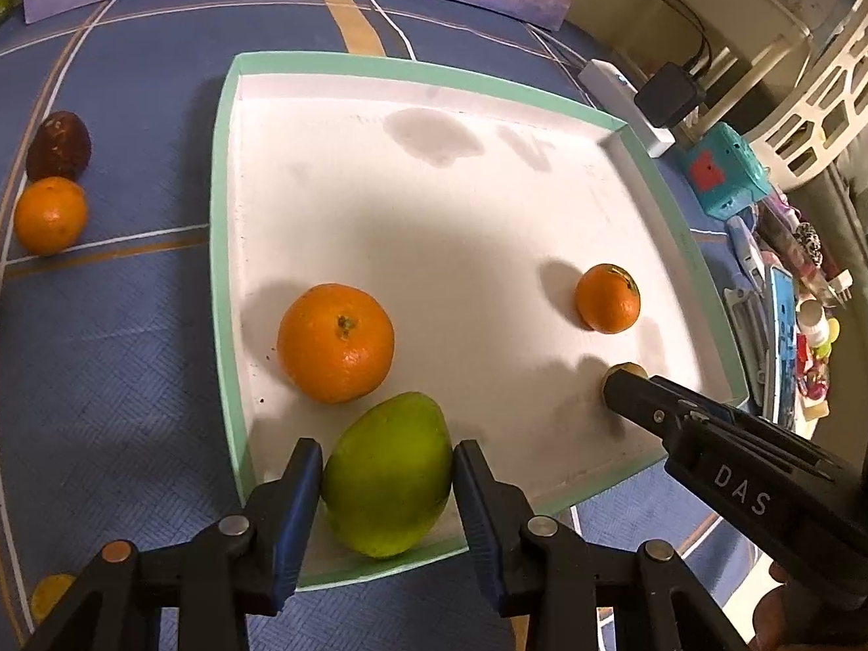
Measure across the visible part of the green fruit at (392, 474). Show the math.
Actual size ≈ 3.6 cm
Edge pixels: (334, 447), (446, 499)
Size in the image = √((446 - 334)² + (499 - 447)²) = 123 px
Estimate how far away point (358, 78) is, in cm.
19.0
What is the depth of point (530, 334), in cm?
18.6
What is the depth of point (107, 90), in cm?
16.4
